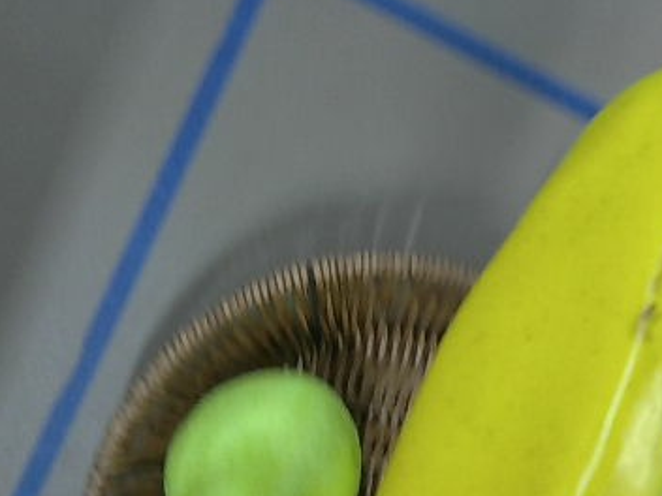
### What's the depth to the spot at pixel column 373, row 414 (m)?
Its depth is about 0.367 m.

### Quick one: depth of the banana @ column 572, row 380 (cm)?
Close to 12.6 cm.

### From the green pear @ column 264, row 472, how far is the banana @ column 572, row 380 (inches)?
About 7.2 in, straight-line.

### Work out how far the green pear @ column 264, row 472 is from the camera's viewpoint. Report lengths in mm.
Somewhere near 291 mm.

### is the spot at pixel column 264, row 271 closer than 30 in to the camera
yes

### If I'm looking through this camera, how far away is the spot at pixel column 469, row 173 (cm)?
37.2 cm, roughly.

